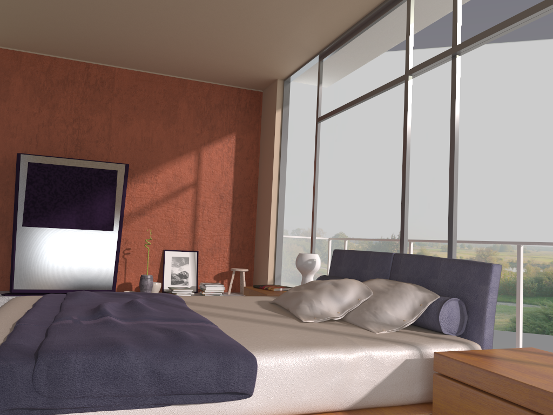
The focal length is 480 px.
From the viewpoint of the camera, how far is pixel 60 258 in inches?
213

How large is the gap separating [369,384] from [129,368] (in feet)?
3.21

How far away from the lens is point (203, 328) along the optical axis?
217 cm

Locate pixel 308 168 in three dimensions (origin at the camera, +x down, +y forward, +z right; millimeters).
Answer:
(-1917, 23776, 1595)

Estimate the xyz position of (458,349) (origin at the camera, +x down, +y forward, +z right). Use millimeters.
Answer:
(645, 2180, 830)

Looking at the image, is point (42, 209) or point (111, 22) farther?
point (42, 209)

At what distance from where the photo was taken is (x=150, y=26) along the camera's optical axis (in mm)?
4976

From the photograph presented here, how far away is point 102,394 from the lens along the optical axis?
1589mm

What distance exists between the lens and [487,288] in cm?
238

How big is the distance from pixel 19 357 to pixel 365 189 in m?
21.9

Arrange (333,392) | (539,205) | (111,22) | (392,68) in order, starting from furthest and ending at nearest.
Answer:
1. (392,68)
2. (539,205)
3. (111,22)
4. (333,392)

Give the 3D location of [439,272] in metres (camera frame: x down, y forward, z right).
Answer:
(0.37, 2.72, 0.93)

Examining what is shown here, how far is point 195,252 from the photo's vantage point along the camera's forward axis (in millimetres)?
6431

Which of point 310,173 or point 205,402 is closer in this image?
point 205,402

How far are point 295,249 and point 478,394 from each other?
862 inches

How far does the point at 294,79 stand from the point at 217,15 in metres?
1.82

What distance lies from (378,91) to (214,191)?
9.83ft

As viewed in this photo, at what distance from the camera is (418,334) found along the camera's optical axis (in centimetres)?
236

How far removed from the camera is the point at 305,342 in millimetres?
2068

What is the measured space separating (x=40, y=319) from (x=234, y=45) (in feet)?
12.9

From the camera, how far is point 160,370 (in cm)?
165

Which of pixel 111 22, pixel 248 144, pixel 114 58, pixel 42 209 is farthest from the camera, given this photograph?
pixel 248 144

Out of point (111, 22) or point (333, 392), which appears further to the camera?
point (111, 22)
